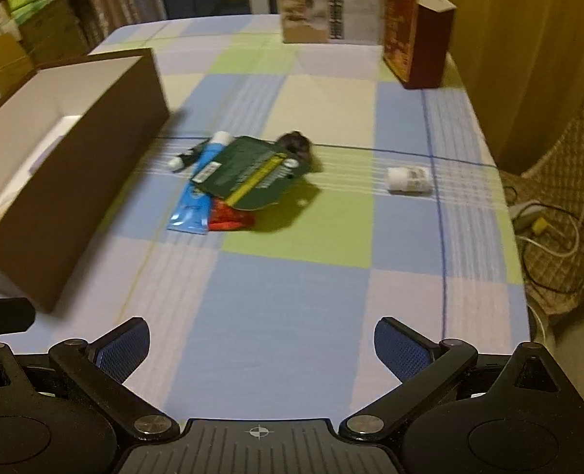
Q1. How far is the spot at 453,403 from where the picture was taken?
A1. Its depth is about 5.9cm.

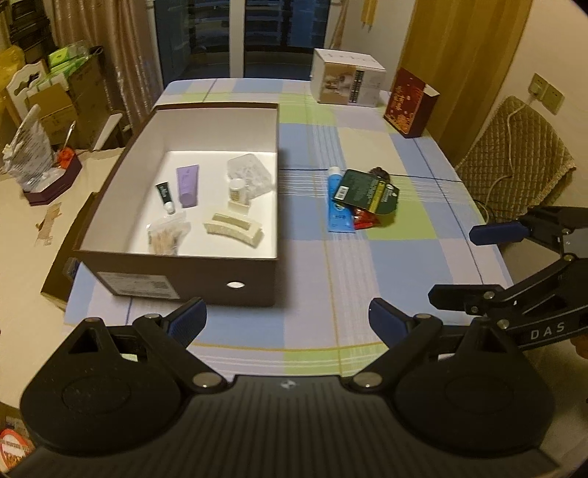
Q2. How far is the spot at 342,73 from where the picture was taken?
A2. Its depth is about 57.2cm.

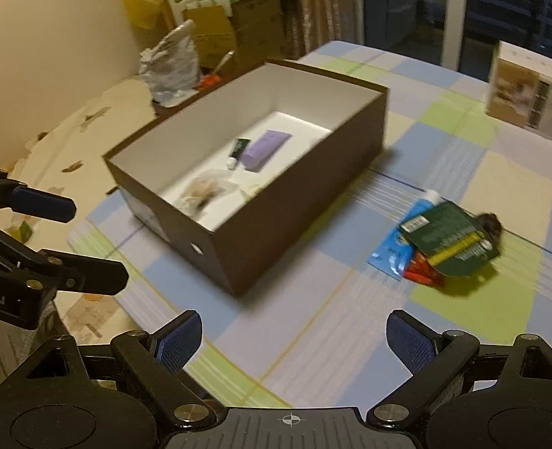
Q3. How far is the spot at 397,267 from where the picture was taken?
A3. Its depth is about 35.3cm.

